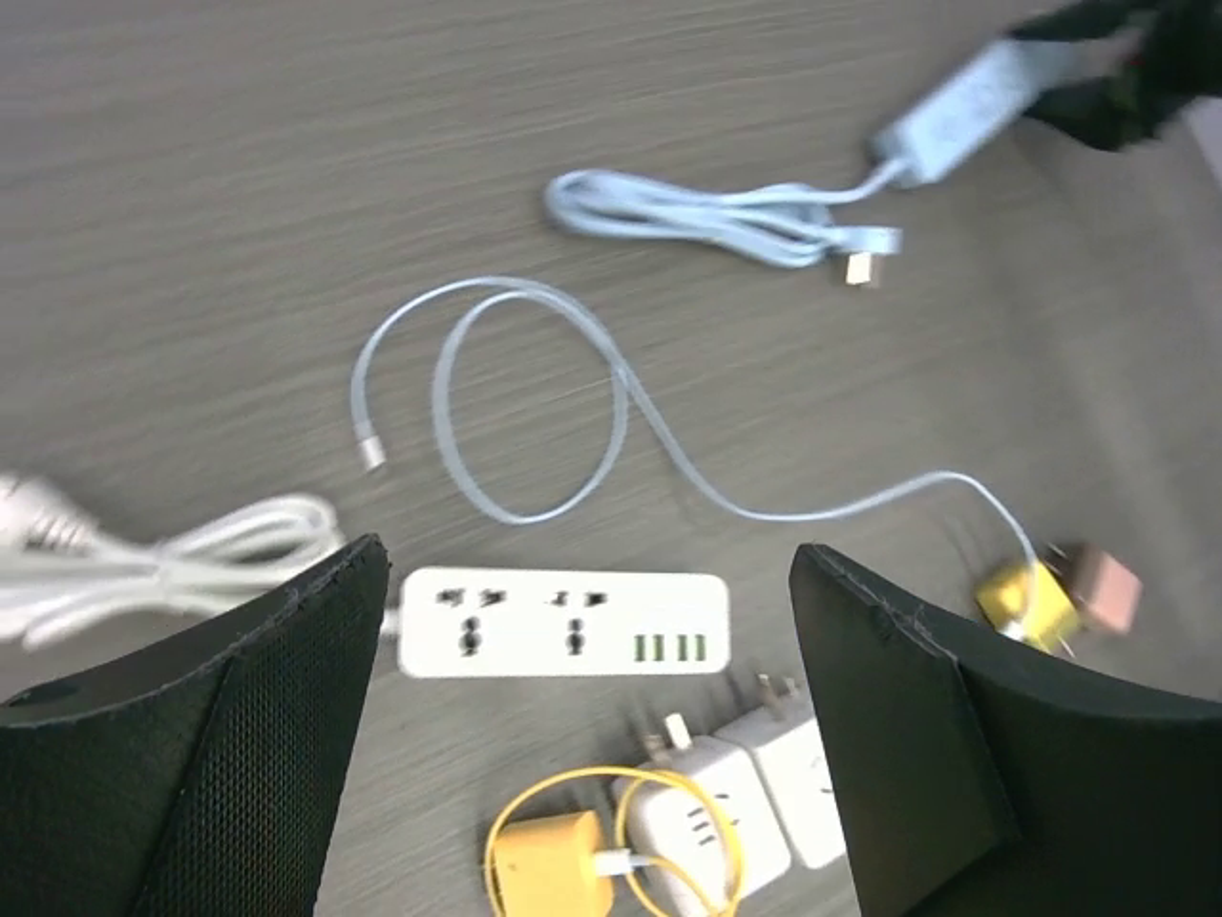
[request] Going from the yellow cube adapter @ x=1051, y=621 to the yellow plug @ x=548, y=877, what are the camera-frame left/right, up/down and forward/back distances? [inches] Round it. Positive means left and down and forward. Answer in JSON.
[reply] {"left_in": 11, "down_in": 3, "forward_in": -4}
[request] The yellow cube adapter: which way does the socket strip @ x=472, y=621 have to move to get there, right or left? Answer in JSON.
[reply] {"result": "right"}
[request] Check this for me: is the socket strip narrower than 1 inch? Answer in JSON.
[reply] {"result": false}
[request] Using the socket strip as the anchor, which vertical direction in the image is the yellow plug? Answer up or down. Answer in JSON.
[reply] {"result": "down"}
